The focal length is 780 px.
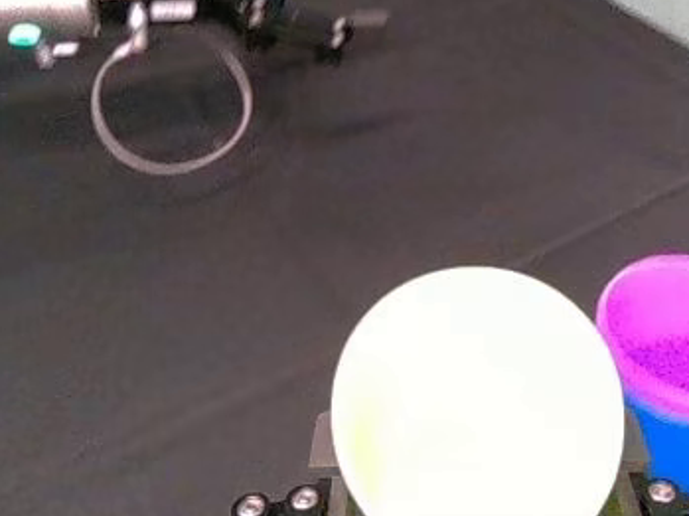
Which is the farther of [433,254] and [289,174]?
[289,174]

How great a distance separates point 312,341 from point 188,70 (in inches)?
10.65

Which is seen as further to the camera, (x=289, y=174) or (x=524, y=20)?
(x=524, y=20)

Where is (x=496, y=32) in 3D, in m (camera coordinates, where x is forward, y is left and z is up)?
(0.588, -0.119, 0.176)

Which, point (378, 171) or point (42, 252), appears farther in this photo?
point (378, 171)

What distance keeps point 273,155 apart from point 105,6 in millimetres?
136

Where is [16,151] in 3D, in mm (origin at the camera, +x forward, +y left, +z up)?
(505, 204, 68)

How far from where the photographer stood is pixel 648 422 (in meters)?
0.255

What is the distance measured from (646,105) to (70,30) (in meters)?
0.362

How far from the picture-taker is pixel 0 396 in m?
0.373

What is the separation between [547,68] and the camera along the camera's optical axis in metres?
0.549

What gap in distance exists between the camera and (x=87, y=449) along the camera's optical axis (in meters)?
0.350

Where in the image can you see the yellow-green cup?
(478,424)

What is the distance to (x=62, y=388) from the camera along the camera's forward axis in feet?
1.225

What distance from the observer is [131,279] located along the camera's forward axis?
16.54 inches

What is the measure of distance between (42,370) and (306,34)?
0.674 ft

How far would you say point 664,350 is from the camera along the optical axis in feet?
0.996

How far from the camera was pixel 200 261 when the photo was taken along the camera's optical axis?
16.80 inches
